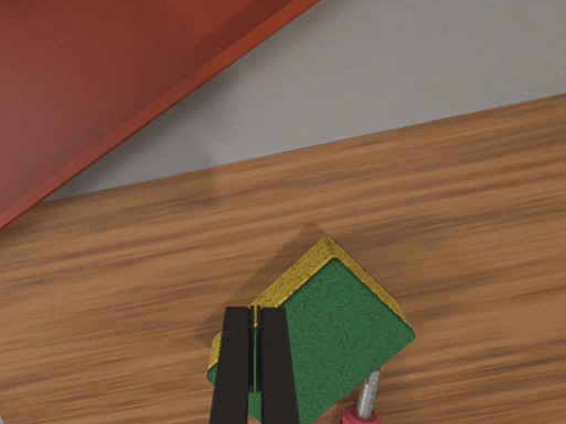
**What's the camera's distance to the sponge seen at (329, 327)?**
9.3in

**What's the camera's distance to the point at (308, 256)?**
10.1in

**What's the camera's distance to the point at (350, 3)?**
9.0in

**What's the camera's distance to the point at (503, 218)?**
10.4in

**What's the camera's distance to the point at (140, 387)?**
11.3in

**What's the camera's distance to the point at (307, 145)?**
9.7in

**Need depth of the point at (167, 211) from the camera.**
10.0in

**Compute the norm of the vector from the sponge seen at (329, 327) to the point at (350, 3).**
6.4in

